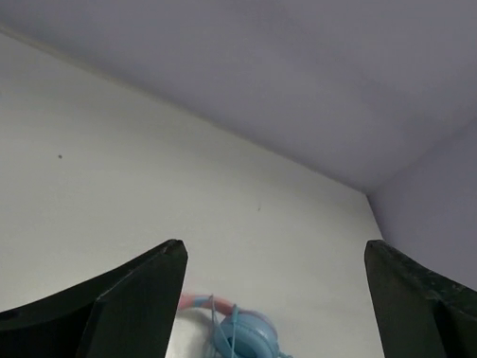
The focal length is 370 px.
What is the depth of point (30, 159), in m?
0.477
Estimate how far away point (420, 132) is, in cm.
97.4
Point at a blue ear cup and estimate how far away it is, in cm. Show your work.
Pixel: (257, 348)
Endpoints: (214, 344), (276, 336)
Apparent span = √((276 − 214)² + (344 − 336)²) = 63 px
Actual span ≈ 8.2 cm
Distance = focal length × actual span ÷ apparent span = 370 × 8.2 ÷ 63 = 48.2 cm
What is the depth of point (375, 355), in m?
0.727
